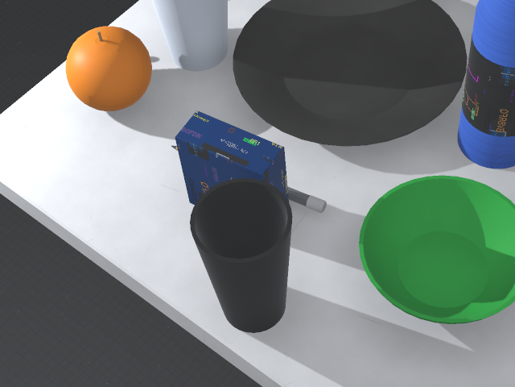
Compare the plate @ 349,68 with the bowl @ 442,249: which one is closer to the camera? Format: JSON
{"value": "bowl"}
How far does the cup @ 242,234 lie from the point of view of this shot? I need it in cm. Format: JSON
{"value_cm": 67.1}
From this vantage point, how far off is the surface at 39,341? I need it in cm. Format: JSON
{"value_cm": 139.9}
